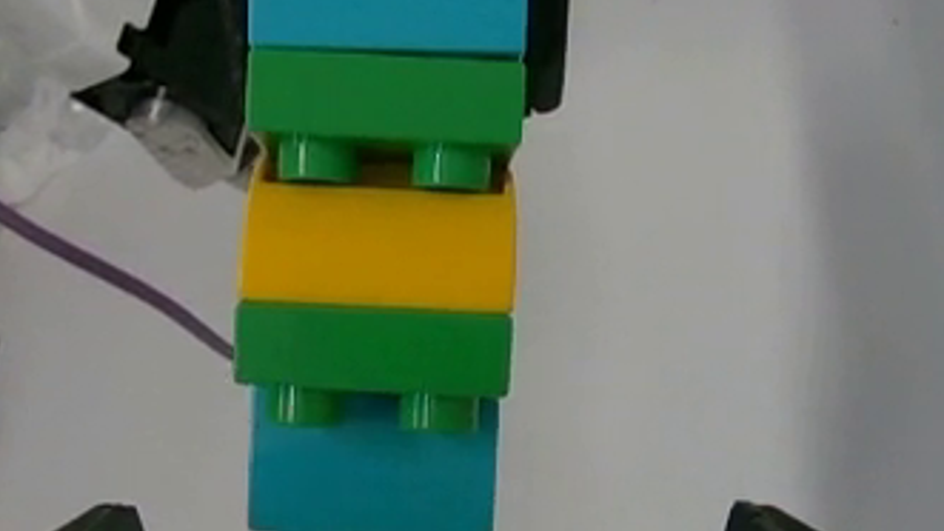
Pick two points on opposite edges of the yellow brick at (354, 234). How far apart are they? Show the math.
Physical size ≈ 3.0 cm
Opposite edges: (245, 229), (513, 243)
Size in pixels = √((513 − 245)² + (243 − 229)²) = 268 px
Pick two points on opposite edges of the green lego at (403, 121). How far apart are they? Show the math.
Physical size ≈ 3.1 cm
Opposite edges: (249, 115), (523, 126)
Size in pixels = √((523 − 249)² + (126 − 115)²) = 274 px
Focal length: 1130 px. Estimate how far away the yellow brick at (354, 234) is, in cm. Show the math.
Depth = focal length × physical size / size in pixels = 1130 × 3.0 / 268 = 12.6 cm
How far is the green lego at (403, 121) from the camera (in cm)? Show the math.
Depth = focal length × physical size / size in pixels = 1130 × 3.1 / 274 = 12.8 cm
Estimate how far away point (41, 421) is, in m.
0.814
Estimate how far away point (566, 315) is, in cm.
46.7
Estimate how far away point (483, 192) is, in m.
0.129
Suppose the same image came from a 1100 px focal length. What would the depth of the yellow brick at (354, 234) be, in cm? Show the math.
Depth = focal length × physical size / size in pixels = 1100 × 3.0 / 268 = 12.3 cm
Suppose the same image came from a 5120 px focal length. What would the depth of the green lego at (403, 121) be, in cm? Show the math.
Depth = focal length × physical size / size in pixels = 5120 × 3.1 / 274 = 57.9 cm
